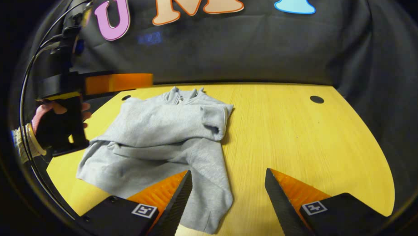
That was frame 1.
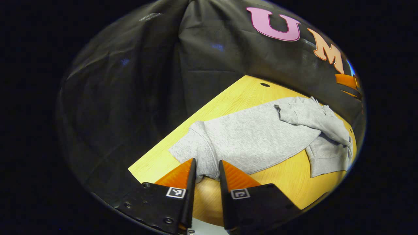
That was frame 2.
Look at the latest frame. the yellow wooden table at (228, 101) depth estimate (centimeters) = 29.3
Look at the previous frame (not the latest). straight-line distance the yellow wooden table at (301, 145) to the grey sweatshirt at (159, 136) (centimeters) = 33.6
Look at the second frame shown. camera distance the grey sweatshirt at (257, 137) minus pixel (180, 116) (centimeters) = -48.2
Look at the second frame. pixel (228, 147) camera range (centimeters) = 16.1
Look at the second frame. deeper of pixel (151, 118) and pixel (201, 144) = pixel (151, 118)
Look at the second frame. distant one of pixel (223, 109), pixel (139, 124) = pixel (139, 124)
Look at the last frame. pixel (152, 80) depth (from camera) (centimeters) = 37.7
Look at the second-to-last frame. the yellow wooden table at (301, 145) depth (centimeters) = 27.2
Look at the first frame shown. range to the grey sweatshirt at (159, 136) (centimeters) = 35.0
